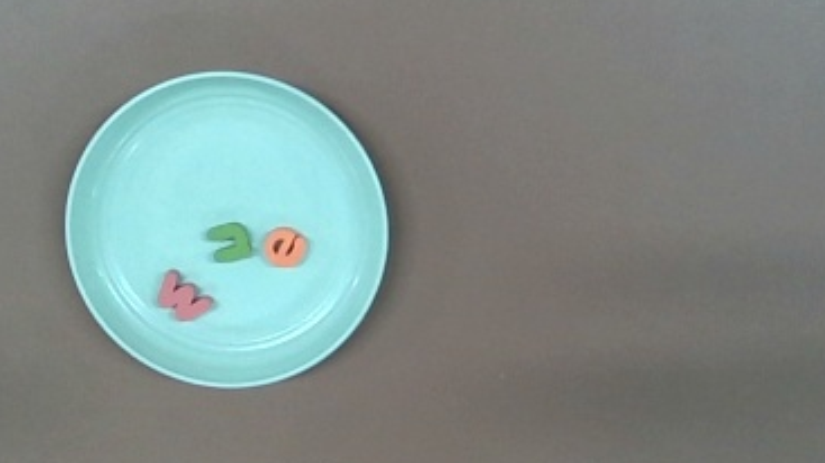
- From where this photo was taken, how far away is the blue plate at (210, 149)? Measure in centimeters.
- Its depth is about 54.1 cm.
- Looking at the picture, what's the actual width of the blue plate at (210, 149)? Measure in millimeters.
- Roughly 197 mm.
